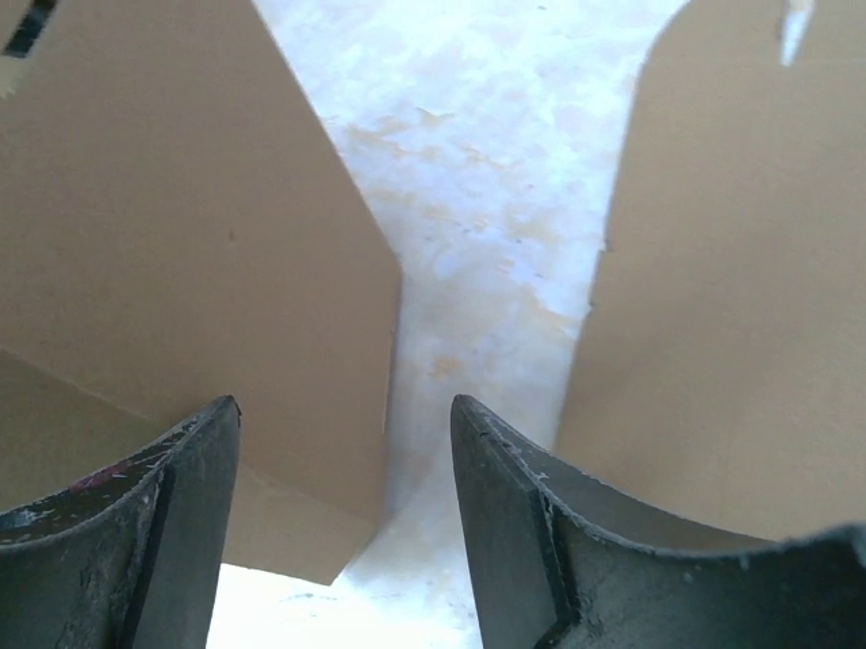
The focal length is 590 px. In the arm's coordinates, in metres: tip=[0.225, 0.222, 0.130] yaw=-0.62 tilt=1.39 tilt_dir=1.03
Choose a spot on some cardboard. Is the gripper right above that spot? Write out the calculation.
Cardboard: pixel (95, 212)
Going straight down, the gripper lands at: (460, 505)
Gap right in the picture: about -0.032 m
Gap up in the picture: about 0.028 m
Picture right, in the arm's axes = (cos(yaw), sin(yaw)) = (cos(-0.62), sin(-0.62)) = (0.814, -0.581)
Picture up, in the arm's axes = (-sin(yaw), cos(yaw)) = (0.581, 0.814)
Move = gap right * picture right + gap up * picture up = -0.032 * (0.814, -0.581) + 0.028 * (0.581, 0.814) = (-0.010, 0.041) m
New position = tip + move = (0.225, 0.222) + (-0.010, 0.041) = (0.215, 0.263) m
Distance to move = sqrt((-0.010)^2 + 0.041^2) = 0.042 m
Lined up (within 0.02 m)? 0.042 >= 0.02, so no
